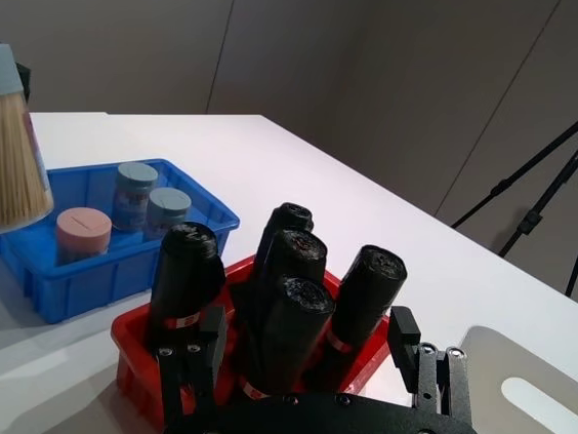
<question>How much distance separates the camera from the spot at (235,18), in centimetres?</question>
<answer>176.1 cm</answer>
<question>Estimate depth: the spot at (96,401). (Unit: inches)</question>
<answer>13.7 in</answer>
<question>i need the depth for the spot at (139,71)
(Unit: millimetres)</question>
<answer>1552 mm</answer>
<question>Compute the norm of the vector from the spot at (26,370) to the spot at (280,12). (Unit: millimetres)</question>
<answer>1958 mm</answer>
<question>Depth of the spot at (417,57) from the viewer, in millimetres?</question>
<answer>2749 mm</answer>
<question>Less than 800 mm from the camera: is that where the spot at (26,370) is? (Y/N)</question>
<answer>Y</answer>
